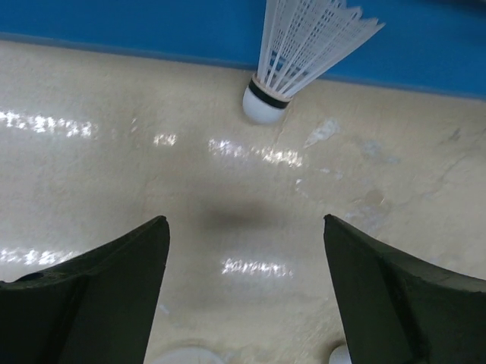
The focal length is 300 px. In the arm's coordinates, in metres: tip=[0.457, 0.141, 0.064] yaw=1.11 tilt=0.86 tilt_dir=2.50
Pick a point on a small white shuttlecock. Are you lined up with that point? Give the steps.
Small white shuttlecock: pixel (309, 34)
Going straight down, the gripper lands at: (232, 211)
Error right in the picture ≈ 0.028 m
Error up in the picture ≈ 0.088 m
Picture right, in the arm's axes = (cos(yaw), sin(yaw)) = (cos(1.11), sin(1.11)) = (0.445, 0.896)
Picture up, in the arm's axes = (-sin(yaw), cos(yaw)) = (-0.896, 0.445)
Move = error right × picture right + error up × picture up = 0.028 × (0.445, 0.896) + 0.088 × (-0.896, 0.445) = (-0.066, 0.064) m
New position = tip + move = (0.457, 0.141) + (-0.066, 0.064) = (0.391, 0.205) m
Length of the move = √((-0.066)² + 0.064²) = 0.092 m
Lined up (within 0.02 m)? 0.092 ≥ 0.02, so no
